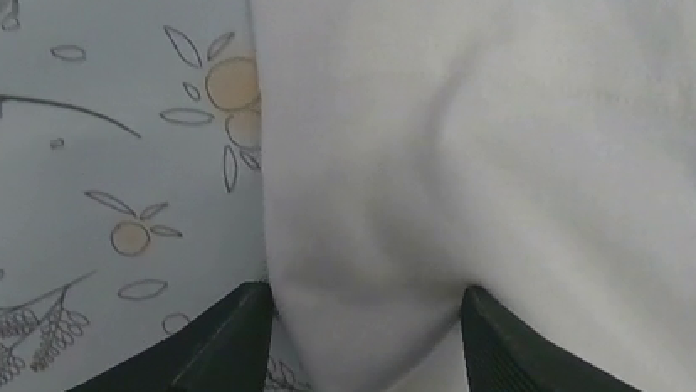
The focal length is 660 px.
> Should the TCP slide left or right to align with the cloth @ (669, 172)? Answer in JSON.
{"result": "right"}
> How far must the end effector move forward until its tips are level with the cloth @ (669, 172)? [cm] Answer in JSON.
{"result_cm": 2.2}
